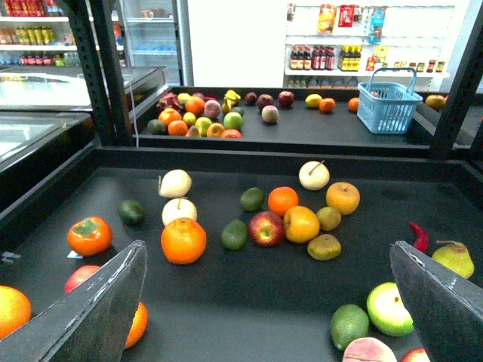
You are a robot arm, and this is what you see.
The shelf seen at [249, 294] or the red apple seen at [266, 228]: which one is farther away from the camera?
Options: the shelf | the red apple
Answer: the red apple
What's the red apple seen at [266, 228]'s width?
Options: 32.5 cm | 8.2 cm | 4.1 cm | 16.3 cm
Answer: 8.2 cm
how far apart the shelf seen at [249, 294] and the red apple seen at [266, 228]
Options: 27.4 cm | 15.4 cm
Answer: 15.4 cm
